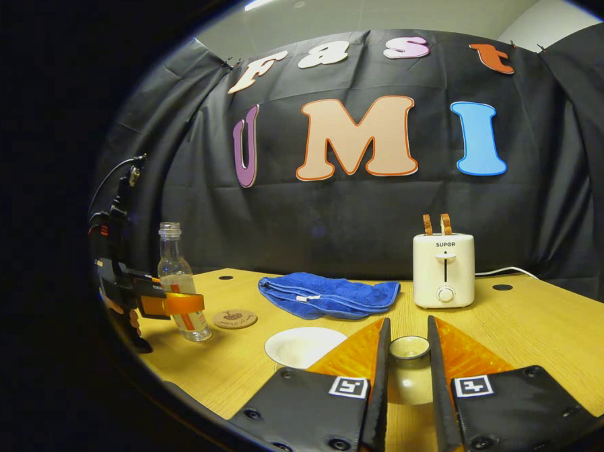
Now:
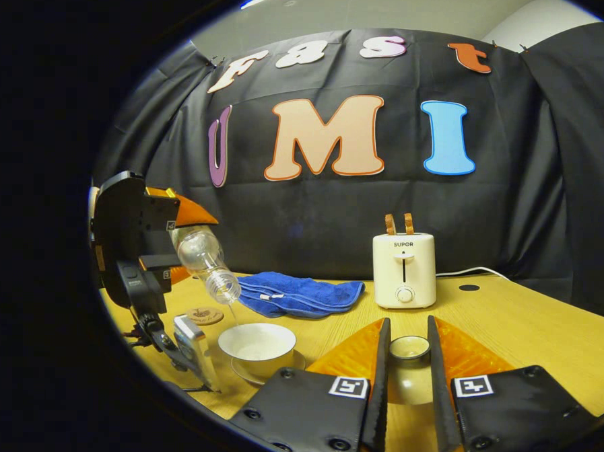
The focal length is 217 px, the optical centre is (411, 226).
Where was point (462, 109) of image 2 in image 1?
[491, 110]
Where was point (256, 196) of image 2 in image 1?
[287, 197]
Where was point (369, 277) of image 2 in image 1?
[407, 277]
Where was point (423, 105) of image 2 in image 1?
[453, 106]
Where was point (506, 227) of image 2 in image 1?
[537, 227]
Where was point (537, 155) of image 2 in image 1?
[565, 155]
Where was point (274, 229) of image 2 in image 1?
[306, 229]
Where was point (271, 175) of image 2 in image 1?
[303, 175]
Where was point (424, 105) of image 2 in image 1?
[454, 106]
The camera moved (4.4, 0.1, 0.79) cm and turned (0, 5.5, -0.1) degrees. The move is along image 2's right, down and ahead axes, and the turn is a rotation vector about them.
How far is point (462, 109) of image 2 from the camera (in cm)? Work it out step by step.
Match in image 1: (491, 110)
Lens distortion: too large to triangulate
Depth: about 70.0 cm
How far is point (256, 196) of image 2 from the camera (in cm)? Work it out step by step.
Match in image 1: (287, 197)
Lens distortion: too large to triangulate
Depth: about 59.3 cm
